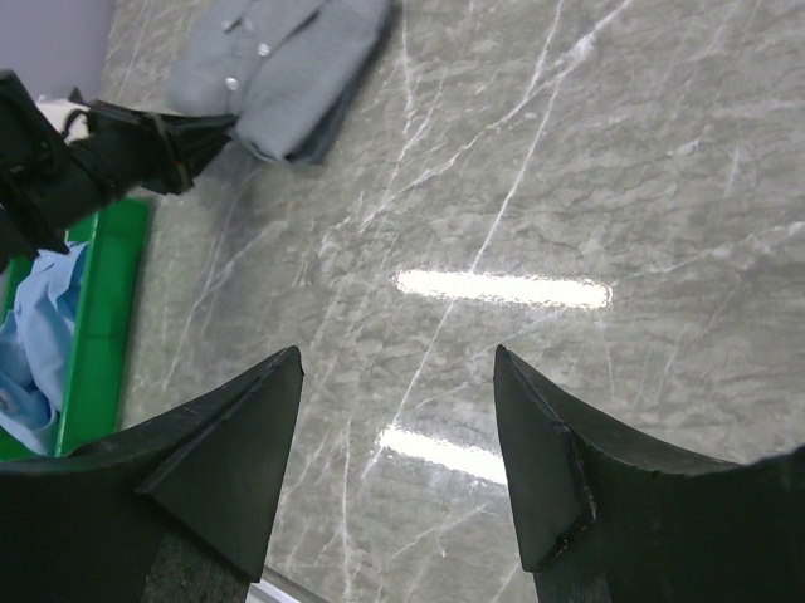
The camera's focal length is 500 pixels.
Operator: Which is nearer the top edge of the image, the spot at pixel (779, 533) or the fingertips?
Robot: The fingertips.
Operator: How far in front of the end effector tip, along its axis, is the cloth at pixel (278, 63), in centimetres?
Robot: About 38.3 cm.
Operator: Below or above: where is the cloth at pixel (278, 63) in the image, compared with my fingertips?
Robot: Above.
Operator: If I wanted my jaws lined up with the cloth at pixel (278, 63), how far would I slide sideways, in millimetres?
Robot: 123 mm left.
